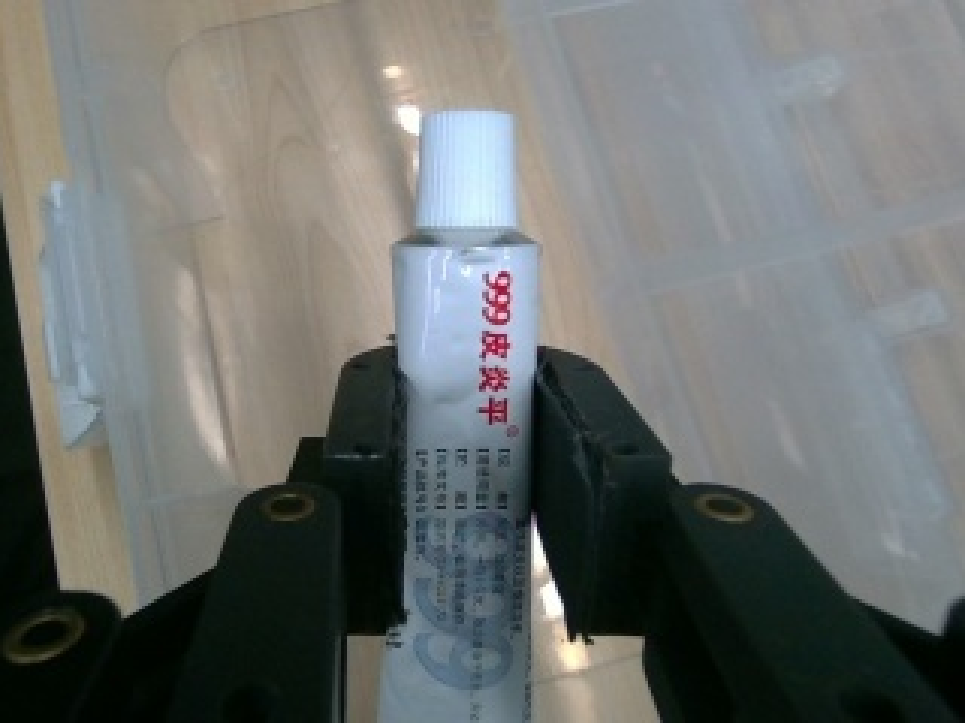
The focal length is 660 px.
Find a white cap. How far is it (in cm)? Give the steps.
Position in the image: (465, 143)
Edge pixels: (465, 112), (465, 227)
Size in the image = 227 - 112 = 115 px
Real size ≈ 1.6 cm
Distance from the camera = focal length × real size / size in the image = 660 × 1.6 / 115 = 9.2 cm
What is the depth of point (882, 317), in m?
0.276
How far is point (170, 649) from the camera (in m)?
0.066
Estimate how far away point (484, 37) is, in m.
0.299
